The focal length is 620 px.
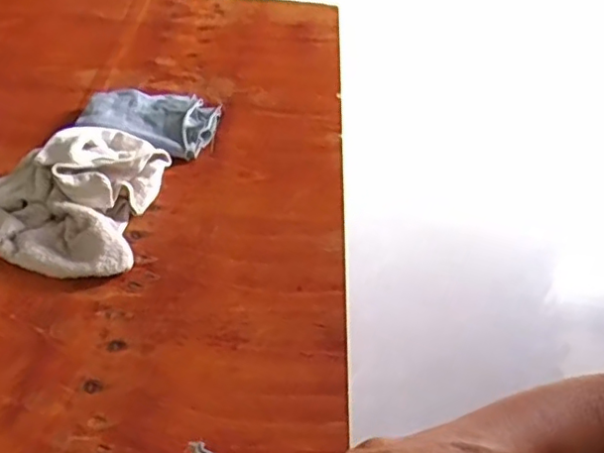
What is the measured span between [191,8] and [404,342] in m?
0.831

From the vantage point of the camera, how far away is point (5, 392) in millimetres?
437

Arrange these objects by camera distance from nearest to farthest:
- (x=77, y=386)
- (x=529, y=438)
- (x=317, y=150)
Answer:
(x=529, y=438), (x=77, y=386), (x=317, y=150)

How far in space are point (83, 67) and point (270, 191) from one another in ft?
1.016

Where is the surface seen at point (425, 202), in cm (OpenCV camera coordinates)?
(22.7, -4.4, 114.9)

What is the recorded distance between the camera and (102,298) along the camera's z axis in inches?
19.85

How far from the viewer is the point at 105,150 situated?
0.581 m

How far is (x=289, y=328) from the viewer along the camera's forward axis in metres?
0.500

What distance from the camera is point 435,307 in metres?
1.329

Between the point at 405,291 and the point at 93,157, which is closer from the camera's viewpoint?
the point at 93,157

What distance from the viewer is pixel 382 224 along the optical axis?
1.185 meters

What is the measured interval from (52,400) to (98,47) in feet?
1.623

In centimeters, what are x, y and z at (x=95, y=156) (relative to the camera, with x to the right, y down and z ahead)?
(-19.2, -6.6, 56.6)

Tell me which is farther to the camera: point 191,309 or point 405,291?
point 405,291

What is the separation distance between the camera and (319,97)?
74.6 cm

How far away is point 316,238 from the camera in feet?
1.876

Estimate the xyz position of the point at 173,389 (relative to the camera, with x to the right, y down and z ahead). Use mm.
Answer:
(-96, 121, 455)

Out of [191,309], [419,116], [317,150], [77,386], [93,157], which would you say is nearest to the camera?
[77,386]

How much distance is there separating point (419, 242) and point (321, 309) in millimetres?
736

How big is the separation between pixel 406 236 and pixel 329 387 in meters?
0.765

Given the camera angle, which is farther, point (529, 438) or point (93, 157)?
point (93, 157)

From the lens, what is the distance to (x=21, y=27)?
81.7 centimetres

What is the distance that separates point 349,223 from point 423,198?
0.152m
